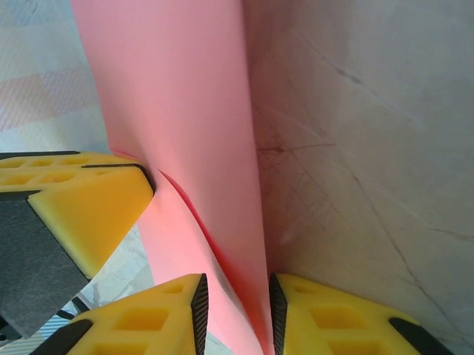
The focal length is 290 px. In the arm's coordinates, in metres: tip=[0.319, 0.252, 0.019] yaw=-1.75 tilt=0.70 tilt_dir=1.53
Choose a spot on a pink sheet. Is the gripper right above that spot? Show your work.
Pink sheet: at (167, 58)
Going straight down, the gripper lands at: (249, 276)
Gap right in the image ≈ -0.031 m
Gap up in the image ≈ 0.065 m
Image right, in the arm's axes = (cos(yaw), sin(yaw)) = (cos(-1.75), sin(-1.75)) = (-0.178, -0.984)
Image up, in the arm's axes = (-sin(yaw), cos(yaw)) = (0.984, -0.178)
Move = gap right · image right + gap up · image up = -0.031 · (-0.178, -0.984) + 0.065 · (0.984, -0.178) = (0.069, 0.019) m
New position = tip + move = (0.319, 0.252) + (0.069, 0.019) = (0.388, 0.271) m
Length of the move = √(0.069² + 0.019²) = 0.072 m
Lined up (within 0.02 m)? 0.072 ≥ 0.02, so no
